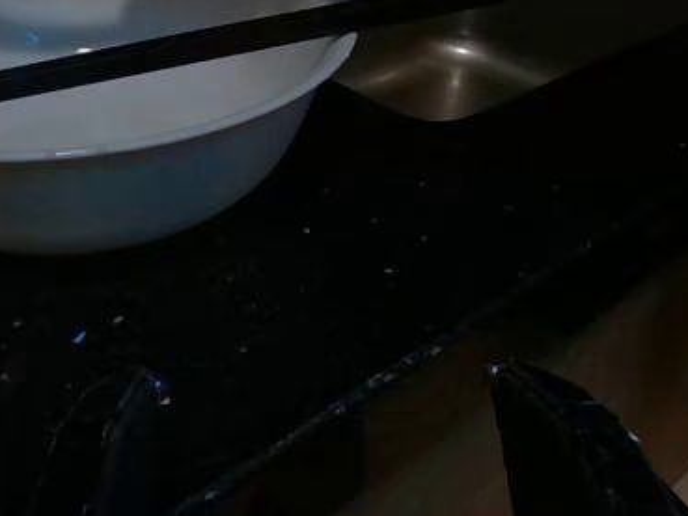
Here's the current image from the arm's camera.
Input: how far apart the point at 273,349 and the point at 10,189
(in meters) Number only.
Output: 0.068
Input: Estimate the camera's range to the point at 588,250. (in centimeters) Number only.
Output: 22.0
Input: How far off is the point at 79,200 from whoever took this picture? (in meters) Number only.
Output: 0.161
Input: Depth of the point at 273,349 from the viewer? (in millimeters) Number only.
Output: 177
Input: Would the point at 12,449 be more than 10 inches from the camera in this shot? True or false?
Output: false
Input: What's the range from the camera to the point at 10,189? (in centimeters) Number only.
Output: 15.3
